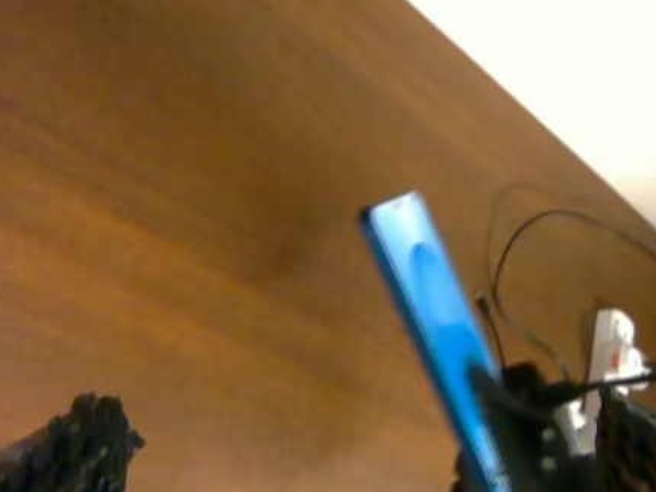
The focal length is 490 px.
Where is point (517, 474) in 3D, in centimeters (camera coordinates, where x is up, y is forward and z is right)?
(-11.0, 23.0, 9.1)

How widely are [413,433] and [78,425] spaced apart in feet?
1.511

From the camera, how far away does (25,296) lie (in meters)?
0.363

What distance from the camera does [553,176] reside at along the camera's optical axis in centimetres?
69.7

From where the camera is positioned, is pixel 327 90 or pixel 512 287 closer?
pixel 327 90

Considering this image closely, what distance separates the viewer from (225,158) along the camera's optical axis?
1.499 feet

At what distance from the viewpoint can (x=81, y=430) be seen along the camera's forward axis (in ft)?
0.274

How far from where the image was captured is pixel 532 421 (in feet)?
0.843

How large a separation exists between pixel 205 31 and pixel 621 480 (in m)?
0.489

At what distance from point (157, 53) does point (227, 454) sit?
0.348 meters

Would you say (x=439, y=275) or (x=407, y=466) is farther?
(x=407, y=466)

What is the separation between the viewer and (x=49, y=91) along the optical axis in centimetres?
39.8

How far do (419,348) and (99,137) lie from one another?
0.316 metres

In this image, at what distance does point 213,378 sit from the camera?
413 mm

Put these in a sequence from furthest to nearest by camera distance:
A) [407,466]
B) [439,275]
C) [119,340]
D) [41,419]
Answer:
[407,466], [119,340], [41,419], [439,275]

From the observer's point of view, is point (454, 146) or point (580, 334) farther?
point (580, 334)

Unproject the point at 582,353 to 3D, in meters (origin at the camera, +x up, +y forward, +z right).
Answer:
(-0.148, 0.654, 0.352)

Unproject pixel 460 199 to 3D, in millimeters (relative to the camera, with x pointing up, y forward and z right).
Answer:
(57, 594, 163)

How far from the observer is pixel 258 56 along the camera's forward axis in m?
0.495

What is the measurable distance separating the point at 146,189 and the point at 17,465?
1.220 ft

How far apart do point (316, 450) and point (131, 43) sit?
39.1 centimetres

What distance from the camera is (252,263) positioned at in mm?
450

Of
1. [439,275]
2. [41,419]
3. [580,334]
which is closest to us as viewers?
[439,275]
